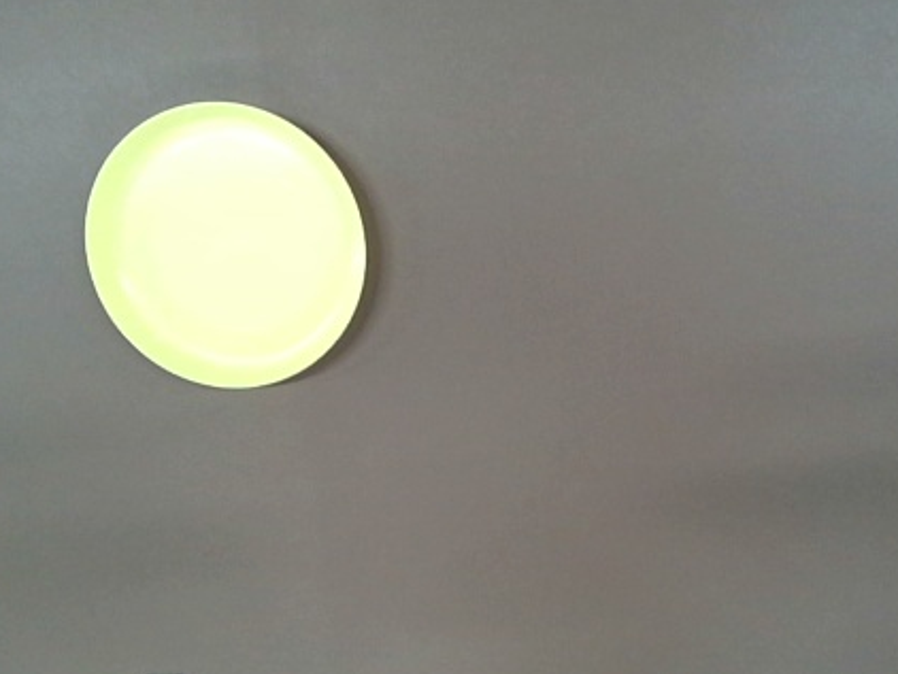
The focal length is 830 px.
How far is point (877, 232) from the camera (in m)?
0.540
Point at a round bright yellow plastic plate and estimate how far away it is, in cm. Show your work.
Pixel: (224, 230)
Edge pixels: (225, 103), (225, 385)
Span in pixels = 385 − 103 = 282 px
Real span ≈ 18.4 cm
Depth = focal length × real span ÷ span in pixels = 830 × 18.4 ÷ 282 = 54.2 cm
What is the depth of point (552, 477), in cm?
58.9
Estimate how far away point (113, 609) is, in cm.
62.4
